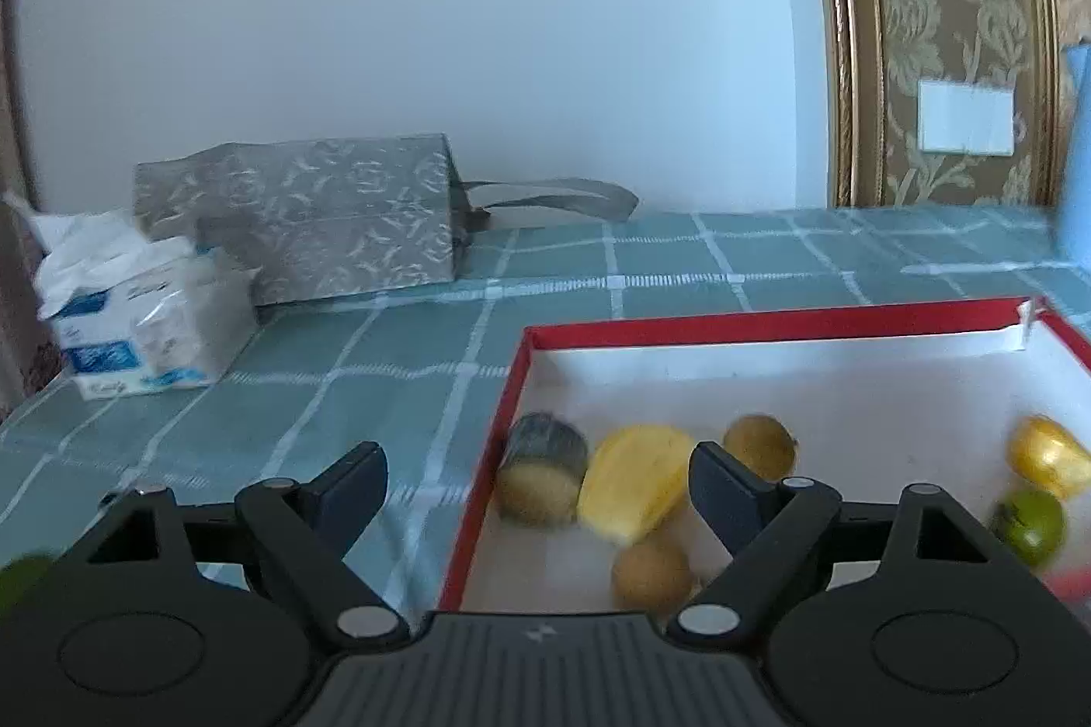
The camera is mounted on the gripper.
<question>I need the width of the yellow chunk at column 637, row 469. [inches]</question>
<answer>1.4 in</answer>
<question>How far is the yellow chunk at column 637, row 469 to the grey bag at column 331, row 216 (inches)?</question>
<answer>13.3 in</answer>
<question>The grey bag at column 331, row 216 and the yellow chunk at column 637, row 469: which of them is farther from the lens?</question>
<answer>the grey bag</answer>
